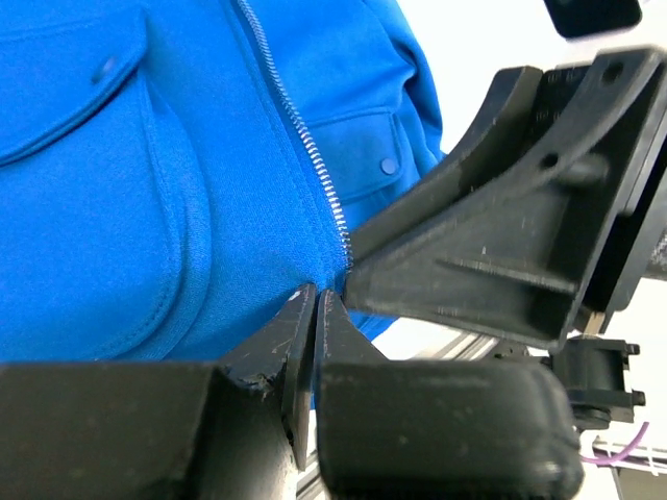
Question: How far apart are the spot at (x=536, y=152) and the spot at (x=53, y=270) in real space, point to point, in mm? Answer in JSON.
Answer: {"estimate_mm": 182}

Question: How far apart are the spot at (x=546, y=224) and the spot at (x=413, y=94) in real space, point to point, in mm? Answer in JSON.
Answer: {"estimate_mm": 315}

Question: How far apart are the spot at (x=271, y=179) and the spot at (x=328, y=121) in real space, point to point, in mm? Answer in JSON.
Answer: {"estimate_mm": 195}

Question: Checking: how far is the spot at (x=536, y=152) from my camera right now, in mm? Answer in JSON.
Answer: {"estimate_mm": 136}

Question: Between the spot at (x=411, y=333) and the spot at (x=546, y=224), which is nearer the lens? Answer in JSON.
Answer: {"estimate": "spot at (x=546, y=224)"}

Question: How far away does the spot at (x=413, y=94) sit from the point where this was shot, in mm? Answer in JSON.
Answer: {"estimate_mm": 421}

